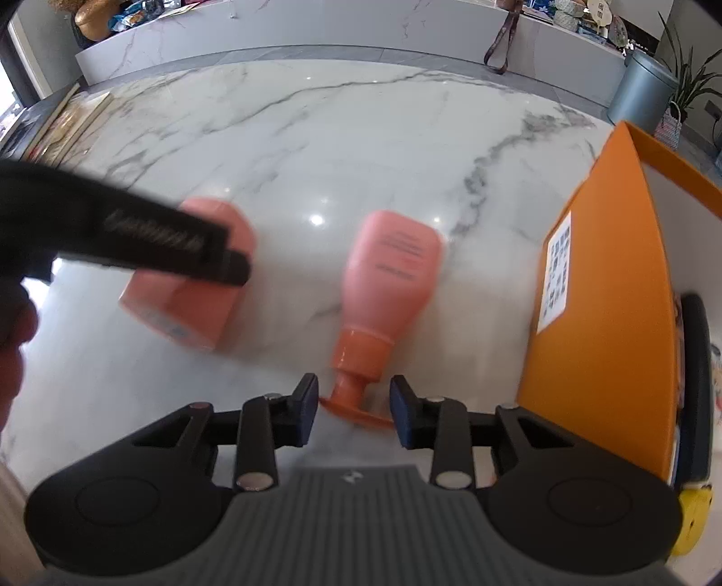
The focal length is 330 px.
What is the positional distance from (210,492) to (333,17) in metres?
1.673

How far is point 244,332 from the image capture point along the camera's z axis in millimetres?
188

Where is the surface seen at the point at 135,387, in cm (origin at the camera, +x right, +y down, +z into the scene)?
(-13.6, 5.2, 17.2)

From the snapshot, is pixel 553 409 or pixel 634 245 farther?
pixel 553 409

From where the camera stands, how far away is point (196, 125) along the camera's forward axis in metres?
0.289

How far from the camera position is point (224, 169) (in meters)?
0.253

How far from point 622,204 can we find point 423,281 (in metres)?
0.094

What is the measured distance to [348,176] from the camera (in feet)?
0.796

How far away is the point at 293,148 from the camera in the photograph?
10.26 inches

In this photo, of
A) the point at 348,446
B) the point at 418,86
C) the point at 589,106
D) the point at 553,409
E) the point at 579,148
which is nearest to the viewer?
the point at 553,409

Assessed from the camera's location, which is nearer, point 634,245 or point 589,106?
point 634,245

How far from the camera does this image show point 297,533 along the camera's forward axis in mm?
42

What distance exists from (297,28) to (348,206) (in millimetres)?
1549

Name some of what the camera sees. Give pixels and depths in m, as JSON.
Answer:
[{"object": "pump bottle", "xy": [388, 280], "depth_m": 0.136}]

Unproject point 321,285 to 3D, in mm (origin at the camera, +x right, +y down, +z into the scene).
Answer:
(-20, -10, 201)

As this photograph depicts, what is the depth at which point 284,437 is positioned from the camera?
0.094 meters

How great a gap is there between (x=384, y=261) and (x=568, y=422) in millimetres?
97

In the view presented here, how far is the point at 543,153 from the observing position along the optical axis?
26.2cm
